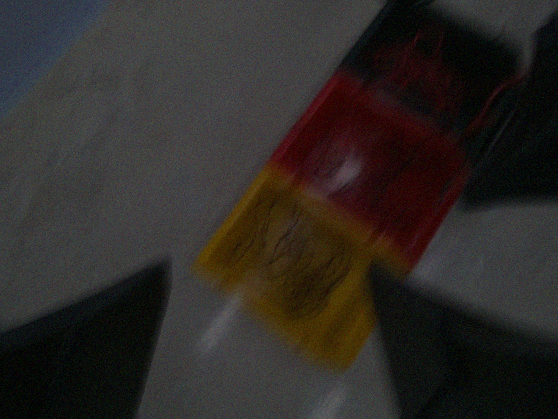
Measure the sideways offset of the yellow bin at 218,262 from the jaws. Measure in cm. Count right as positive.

-5.7

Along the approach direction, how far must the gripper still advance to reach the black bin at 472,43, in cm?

28.6

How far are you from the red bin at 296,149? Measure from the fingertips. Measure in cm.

22.5

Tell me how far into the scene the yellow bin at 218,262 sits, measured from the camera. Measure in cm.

33.8

